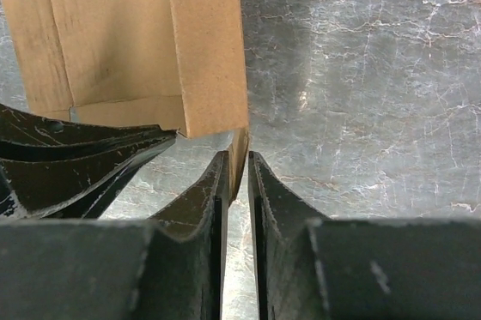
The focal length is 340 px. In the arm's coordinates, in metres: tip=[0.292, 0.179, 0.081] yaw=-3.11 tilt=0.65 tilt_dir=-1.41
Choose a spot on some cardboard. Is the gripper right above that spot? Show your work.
Cardboard: pixel (120, 3)
Where the gripper would land: (247, 122)
Offset right in the picture ≈ -0.074 m
Offset up in the picture ≈ 0.073 m
Picture right, in the arm's axes = (cos(yaw), sin(yaw)) = (cos(-3.11), sin(-3.11)) = (-1.000, -0.032)
Picture up, in the arm's axes = (-sin(yaw), cos(yaw)) = (0.032, -1.000)
Move = offset right · picture right + offset up · picture up = -0.074 · (-1.000, -0.032) + 0.073 · (0.032, -1.000) = (0.076, -0.071) m
New position = tip + move = (0.292, 0.179) + (0.076, -0.071) = (0.368, 0.108) m
Distance to move = √(0.076² + (-0.071)²) = 0.104 m
Lined up (within 0.02 m)? 0.104 ≥ 0.02, so no
